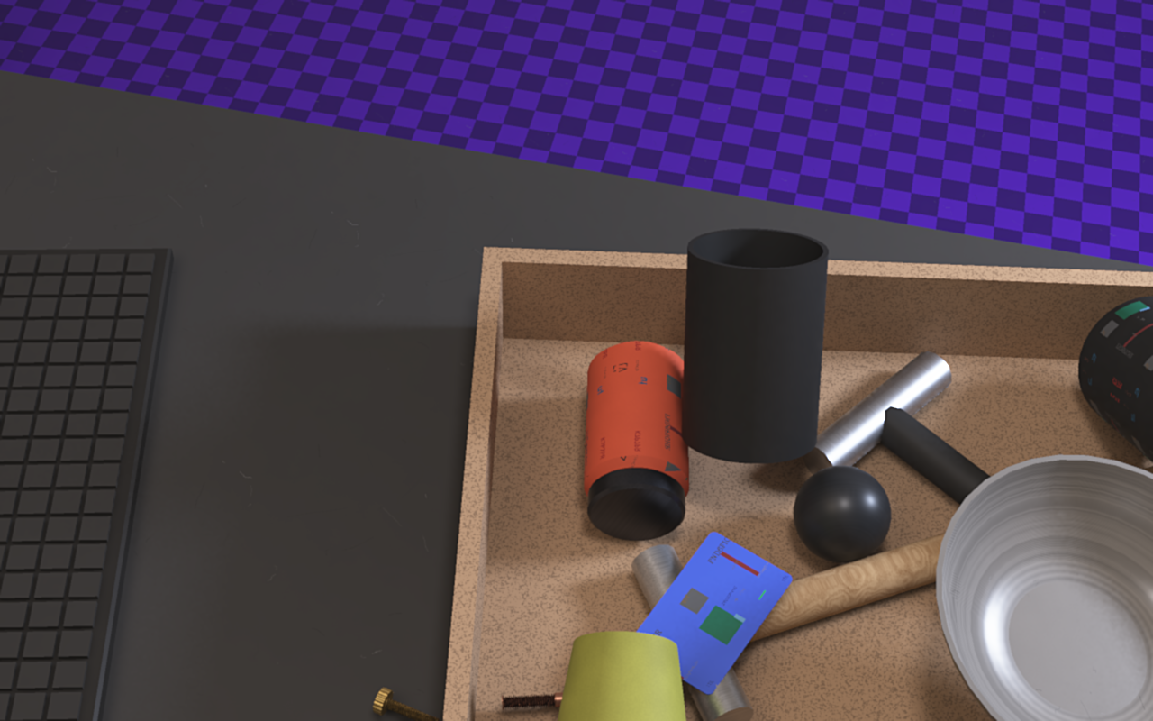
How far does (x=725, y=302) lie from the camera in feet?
3.077

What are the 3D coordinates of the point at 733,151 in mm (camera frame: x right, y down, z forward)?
(198, -263, 2181)

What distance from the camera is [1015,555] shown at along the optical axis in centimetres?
92.9

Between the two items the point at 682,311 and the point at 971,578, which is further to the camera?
the point at 682,311

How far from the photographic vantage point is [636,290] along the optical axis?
3.527 feet

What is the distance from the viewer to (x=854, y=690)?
95.6cm

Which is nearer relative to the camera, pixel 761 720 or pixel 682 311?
pixel 761 720

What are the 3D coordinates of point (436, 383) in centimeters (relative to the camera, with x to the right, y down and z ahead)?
(-8.9, 1.5, 109.2)

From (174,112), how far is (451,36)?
3.610 ft

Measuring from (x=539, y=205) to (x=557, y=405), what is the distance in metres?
0.179

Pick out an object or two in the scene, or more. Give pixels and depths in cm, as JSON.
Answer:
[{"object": "bolt", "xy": [398, 707], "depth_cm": 93.5}, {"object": "jar", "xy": [635, 442], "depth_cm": 98.6}]

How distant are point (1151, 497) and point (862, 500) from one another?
0.506ft

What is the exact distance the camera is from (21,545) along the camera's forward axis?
3.237ft

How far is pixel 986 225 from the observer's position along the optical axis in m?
2.108

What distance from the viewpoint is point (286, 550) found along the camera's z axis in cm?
100.9

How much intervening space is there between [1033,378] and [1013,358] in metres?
0.019

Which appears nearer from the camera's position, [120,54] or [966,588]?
[966,588]

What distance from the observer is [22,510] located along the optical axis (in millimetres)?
1002
